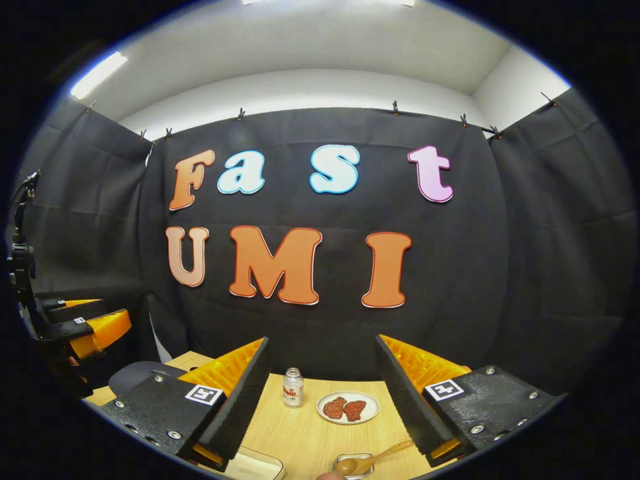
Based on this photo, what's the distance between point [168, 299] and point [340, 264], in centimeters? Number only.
81.3
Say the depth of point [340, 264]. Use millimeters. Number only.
719
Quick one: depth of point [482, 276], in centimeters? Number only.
64.3
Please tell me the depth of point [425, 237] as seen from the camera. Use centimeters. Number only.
69.6
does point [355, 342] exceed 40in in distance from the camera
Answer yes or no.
no
